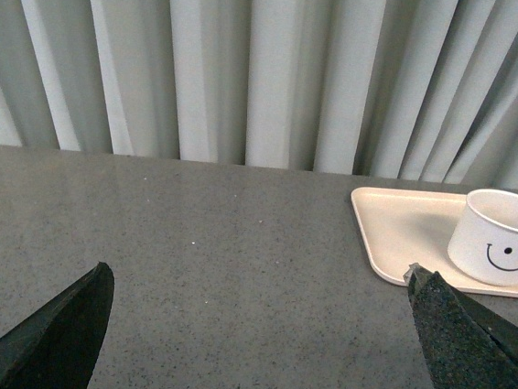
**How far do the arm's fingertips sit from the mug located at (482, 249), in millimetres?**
Around 426 mm, I'd say.

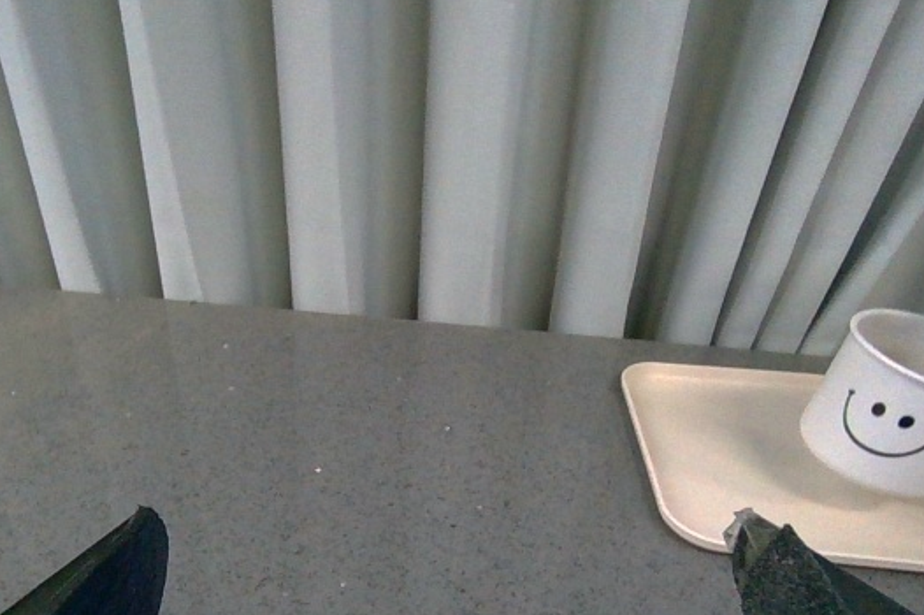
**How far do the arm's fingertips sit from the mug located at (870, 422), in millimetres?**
Around 414 mm, I'd say.

